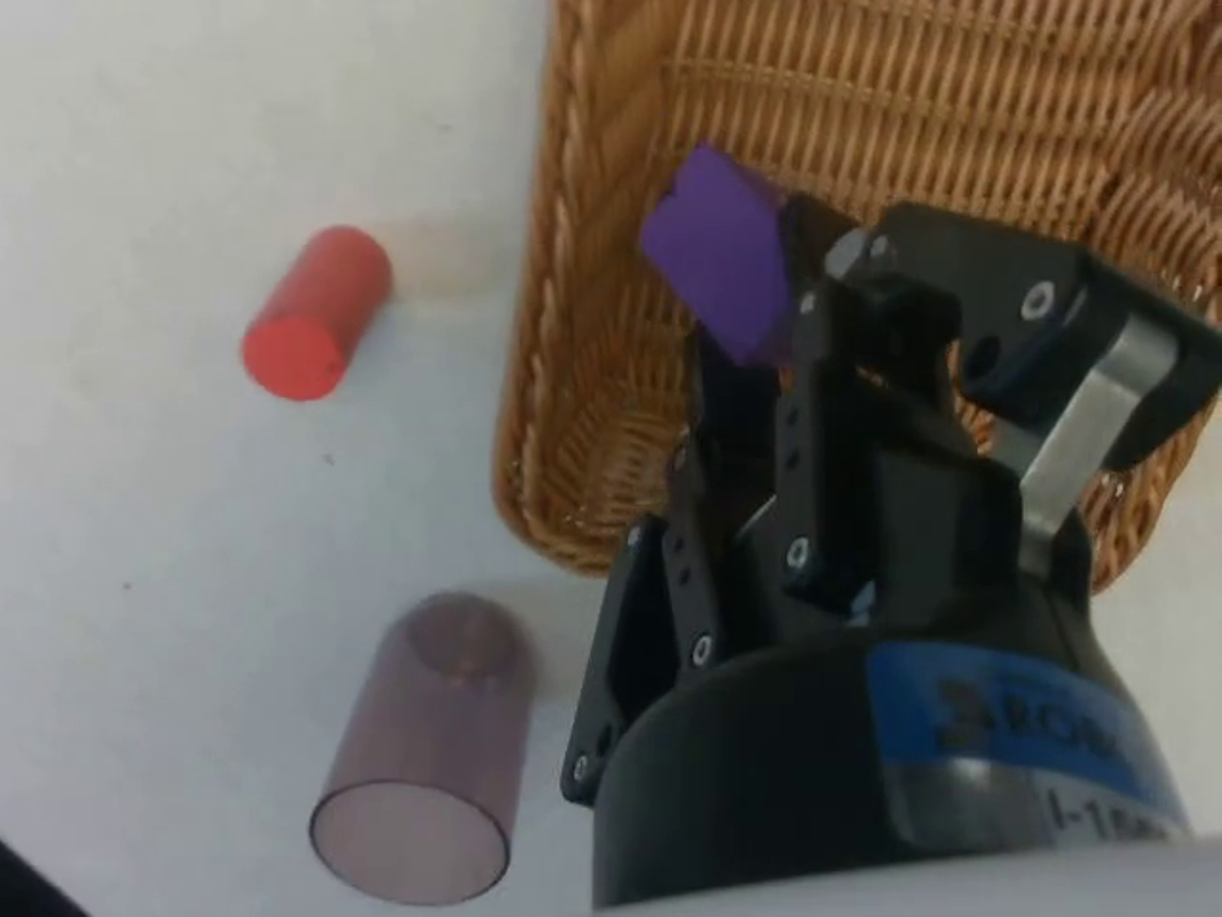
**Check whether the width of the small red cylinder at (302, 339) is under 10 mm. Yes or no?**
No.

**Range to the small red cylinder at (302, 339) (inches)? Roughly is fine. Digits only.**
13

